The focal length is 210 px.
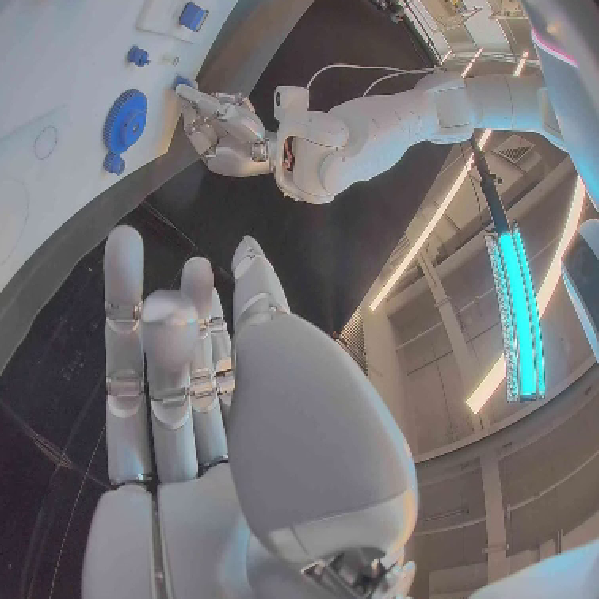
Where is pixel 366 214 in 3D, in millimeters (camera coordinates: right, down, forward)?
(403, -404, 1219)

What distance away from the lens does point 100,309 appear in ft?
1.831

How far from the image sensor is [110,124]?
0.132 meters

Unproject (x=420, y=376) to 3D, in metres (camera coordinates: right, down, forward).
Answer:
(1.639, 0.769, 2.551)

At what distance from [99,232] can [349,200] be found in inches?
45.21

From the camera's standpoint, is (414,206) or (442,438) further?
(442,438)

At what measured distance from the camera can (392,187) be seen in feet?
3.942

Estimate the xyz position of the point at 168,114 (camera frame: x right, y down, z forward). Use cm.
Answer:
(-18.5, -23.2, 24.1)

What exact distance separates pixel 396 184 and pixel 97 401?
168.3 centimetres

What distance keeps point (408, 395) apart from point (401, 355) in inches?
18.61

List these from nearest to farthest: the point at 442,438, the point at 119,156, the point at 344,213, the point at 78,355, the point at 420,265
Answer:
1. the point at 119,156
2. the point at 78,355
3. the point at 344,213
4. the point at 442,438
5. the point at 420,265

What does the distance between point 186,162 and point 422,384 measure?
3.014 m

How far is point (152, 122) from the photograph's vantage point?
0.215 meters

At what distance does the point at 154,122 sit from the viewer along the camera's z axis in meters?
0.219

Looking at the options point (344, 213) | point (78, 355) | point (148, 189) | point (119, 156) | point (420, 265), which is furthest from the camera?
point (420, 265)

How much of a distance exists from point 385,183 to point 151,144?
1238 millimetres

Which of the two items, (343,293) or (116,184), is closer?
(116,184)

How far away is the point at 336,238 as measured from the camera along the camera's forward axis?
48.03 inches

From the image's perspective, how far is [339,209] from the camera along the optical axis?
115.7 cm

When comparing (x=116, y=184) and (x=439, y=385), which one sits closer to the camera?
(x=116, y=184)

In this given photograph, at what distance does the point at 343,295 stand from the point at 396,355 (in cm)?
177.6

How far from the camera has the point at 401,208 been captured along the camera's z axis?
1.274 m

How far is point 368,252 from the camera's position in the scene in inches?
52.16
